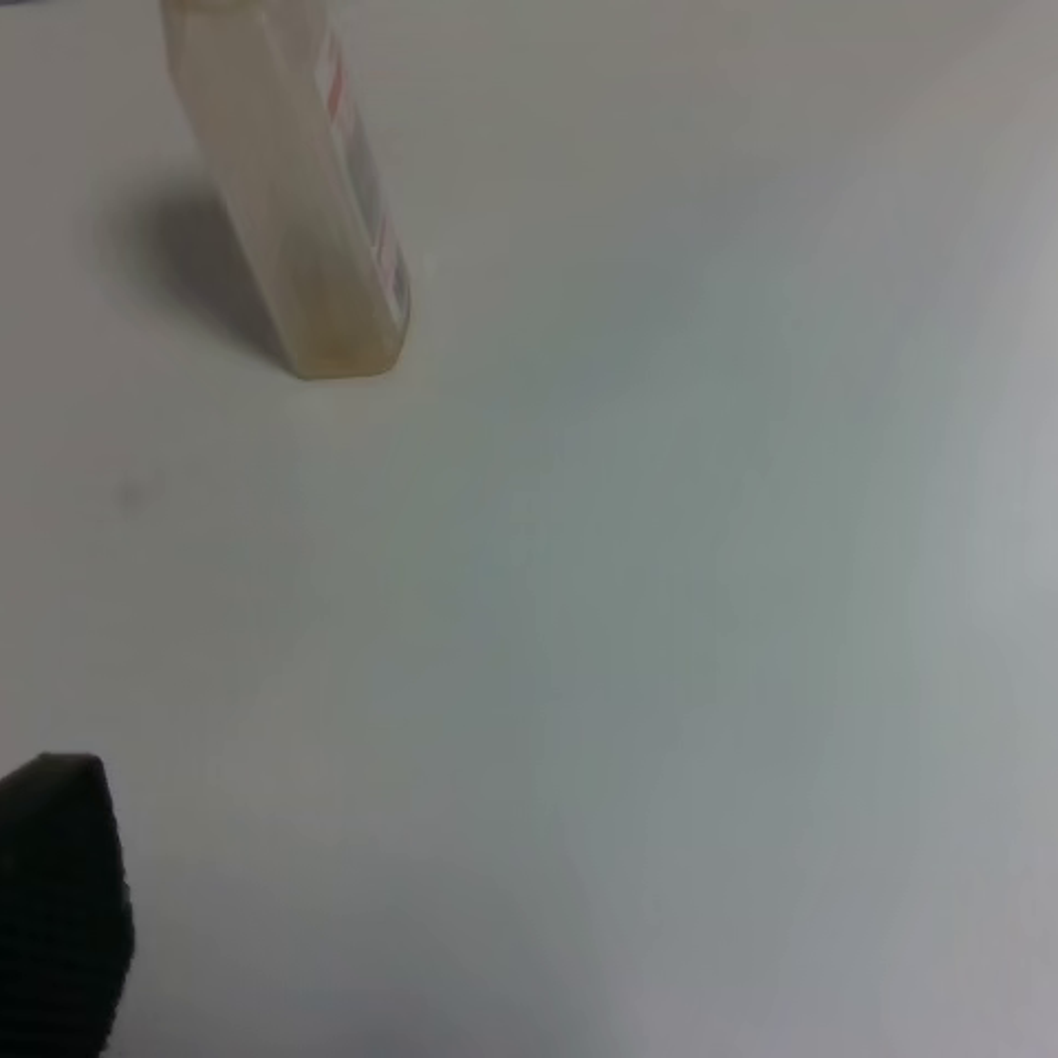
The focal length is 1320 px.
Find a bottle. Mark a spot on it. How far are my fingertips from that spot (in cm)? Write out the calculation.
Where the fingertips would meet: at (697, 878), depth ≈ 12.0 cm
Bottle: at (256, 65), depth ≈ 40.0 cm
Ahead = object depth − fingertip depth = 40.0 − 12.0 = 28.0 cm
Right of the fingertips ≈ -12.1 cm
Down from the fingertips ≈ -17.2 cm
Straight-line distance = √(ahead² + right² + down²) = √(28.0² + (-12.1)² + (-17.2)²) = 35.0 cm
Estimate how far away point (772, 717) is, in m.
0.42
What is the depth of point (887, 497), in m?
0.47
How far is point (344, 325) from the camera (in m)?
0.49
